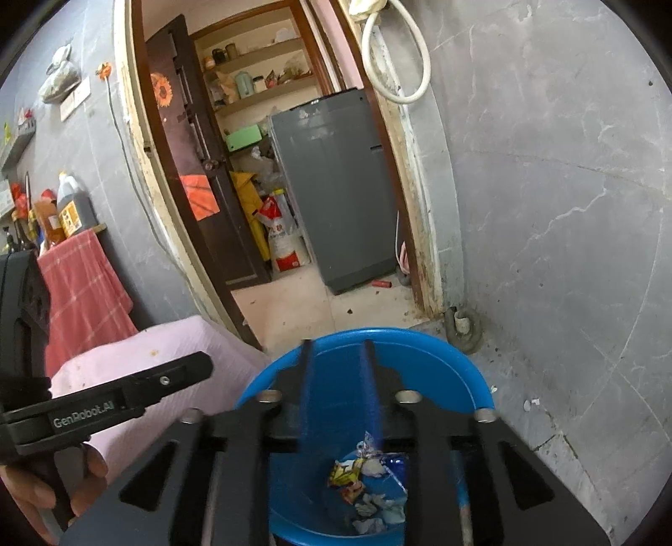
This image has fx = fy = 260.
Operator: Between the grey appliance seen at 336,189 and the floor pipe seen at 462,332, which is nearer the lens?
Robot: the floor pipe
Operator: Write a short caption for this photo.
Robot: Gripper above a bin by a doorway
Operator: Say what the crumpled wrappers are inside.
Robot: A blue plastic bucket
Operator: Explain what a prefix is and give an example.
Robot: A prefix is a group of letters added to the start of a word to change its meaning, such as "un" in "unhappy".
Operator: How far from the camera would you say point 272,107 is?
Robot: around 1.576 metres
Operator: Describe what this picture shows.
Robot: A black gripper is held over a blue bucket with wrappers in it, near grey marble-look walls and an open doorway leading to a room with shelves and a grey appliance.
